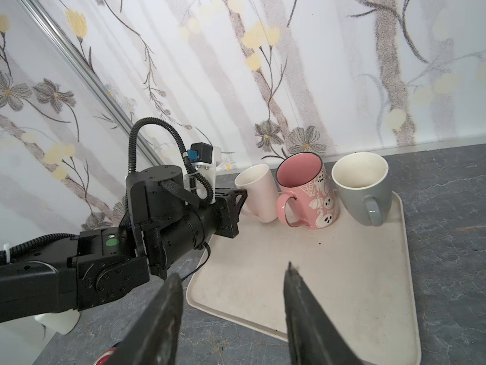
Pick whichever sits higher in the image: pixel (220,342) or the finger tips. The finger tips.
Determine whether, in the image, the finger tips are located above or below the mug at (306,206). Below.
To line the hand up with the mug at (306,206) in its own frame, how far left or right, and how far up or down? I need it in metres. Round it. Right 0.14m / down 0.17m.
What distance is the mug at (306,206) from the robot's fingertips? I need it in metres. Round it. 0.33m.
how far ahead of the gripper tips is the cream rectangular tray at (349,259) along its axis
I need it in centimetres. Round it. 20cm.
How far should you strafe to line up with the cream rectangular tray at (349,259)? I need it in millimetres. Right 195mm.
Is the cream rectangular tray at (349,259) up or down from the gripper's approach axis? Down.
